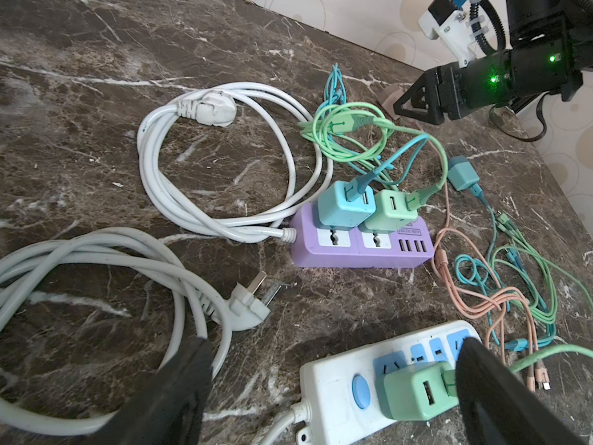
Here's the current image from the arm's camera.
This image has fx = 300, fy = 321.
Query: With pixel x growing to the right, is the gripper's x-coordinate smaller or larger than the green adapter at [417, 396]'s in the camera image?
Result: Smaller.
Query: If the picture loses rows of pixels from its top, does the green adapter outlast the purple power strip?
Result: Yes.
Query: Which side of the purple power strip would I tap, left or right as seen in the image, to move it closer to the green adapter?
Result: Left.
